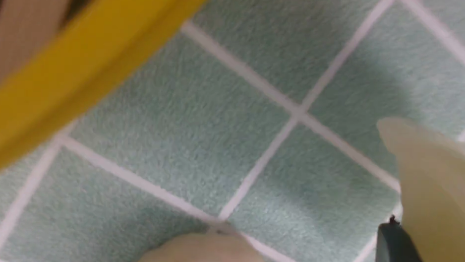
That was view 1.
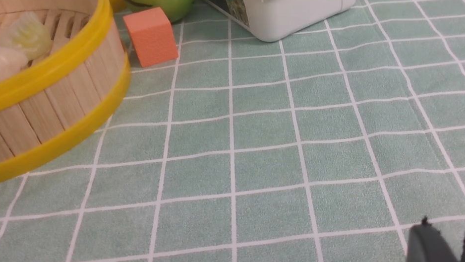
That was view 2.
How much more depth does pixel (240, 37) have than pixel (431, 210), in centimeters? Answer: about 18.3 centimeters
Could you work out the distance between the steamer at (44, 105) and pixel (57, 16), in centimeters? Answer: about 16.3 centimeters
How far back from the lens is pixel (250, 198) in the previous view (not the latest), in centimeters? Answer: about 14.0 centimeters
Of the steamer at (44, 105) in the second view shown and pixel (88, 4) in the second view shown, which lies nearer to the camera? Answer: the steamer at (44, 105) in the second view shown
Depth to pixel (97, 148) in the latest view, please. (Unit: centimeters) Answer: about 34.3 centimeters
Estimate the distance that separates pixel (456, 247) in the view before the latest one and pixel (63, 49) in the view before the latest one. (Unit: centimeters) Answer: about 8.9 centimeters
